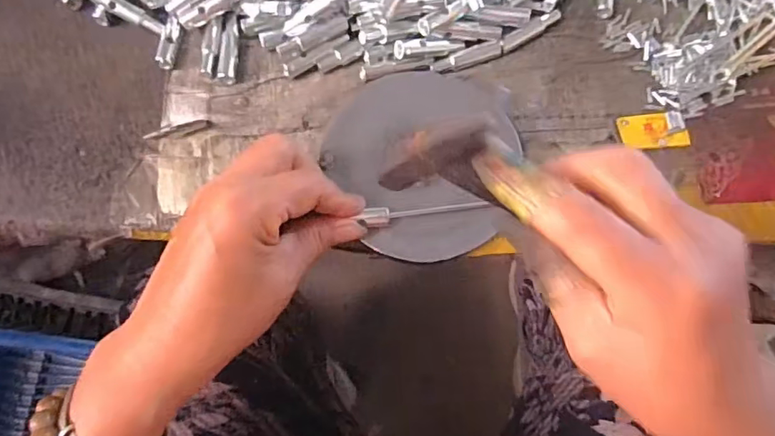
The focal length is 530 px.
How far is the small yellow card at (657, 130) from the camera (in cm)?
35.2
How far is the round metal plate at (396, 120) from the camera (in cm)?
34.1
